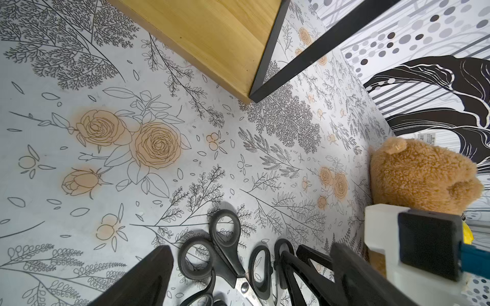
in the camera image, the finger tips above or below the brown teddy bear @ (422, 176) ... below
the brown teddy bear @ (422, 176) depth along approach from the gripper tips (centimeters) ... 16.3
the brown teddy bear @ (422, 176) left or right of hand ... right
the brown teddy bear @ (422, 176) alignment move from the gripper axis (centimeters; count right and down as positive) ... (27.3, 6.4)
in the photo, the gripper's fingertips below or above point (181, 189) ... below
